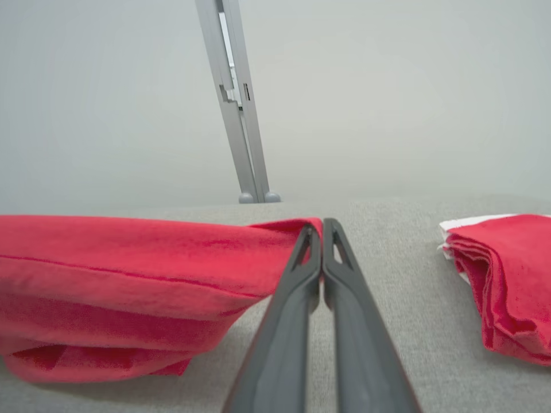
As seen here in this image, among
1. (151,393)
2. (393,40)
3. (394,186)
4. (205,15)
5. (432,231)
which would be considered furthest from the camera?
(394,186)

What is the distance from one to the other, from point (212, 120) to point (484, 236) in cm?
60.1

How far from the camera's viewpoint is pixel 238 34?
0.57 m

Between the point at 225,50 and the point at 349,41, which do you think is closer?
the point at 349,41

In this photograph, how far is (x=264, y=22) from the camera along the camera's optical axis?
54.6cm

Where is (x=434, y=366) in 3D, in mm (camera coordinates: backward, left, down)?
(-182, -109, 111)

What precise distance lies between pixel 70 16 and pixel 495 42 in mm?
851

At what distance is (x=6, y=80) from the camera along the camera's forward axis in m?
0.71

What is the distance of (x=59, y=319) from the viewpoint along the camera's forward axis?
156mm

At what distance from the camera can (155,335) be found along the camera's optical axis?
15.5 centimetres

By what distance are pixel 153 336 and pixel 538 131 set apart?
771 mm

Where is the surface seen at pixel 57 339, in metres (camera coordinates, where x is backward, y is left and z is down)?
(-0.161, 0.117, 0.071)

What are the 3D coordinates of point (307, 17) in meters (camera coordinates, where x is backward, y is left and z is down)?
(-0.526, -0.060, -0.359)

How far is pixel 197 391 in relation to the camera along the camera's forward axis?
0.20 meters

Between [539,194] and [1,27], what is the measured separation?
4.232ft

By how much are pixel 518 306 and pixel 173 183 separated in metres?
0.75

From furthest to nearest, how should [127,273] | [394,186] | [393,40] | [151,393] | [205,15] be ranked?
1. [394,186]
2. [205,15]
3. [393,40]
4. [151,393]
5. [127,273]

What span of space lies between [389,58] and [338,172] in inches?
10.46

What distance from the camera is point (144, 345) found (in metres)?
0.16

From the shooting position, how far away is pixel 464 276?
9.29 inches

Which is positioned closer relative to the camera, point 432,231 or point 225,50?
point 432,231

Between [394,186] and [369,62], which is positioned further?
[394,186]

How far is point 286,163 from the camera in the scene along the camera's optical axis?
2.263 ft
